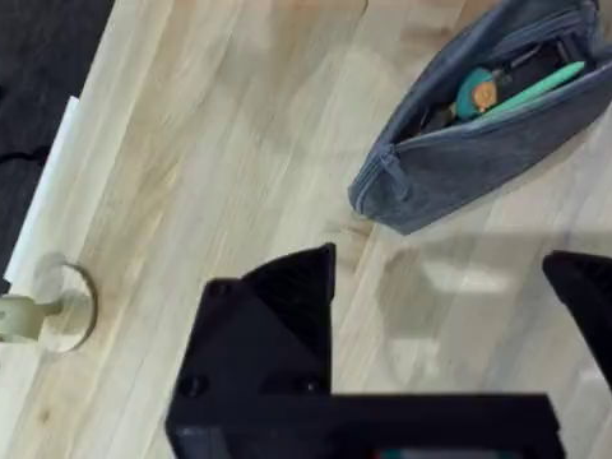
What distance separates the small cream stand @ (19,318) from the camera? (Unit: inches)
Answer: about 18.2 inches
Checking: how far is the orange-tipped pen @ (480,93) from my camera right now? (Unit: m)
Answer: about 0.363 meters
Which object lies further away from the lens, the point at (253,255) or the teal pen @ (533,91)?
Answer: the point at (253,255)
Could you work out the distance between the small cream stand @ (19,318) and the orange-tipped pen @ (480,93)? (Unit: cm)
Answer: about 46.6 centimeters
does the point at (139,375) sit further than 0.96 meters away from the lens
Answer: nope
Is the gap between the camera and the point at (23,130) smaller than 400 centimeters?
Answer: yep
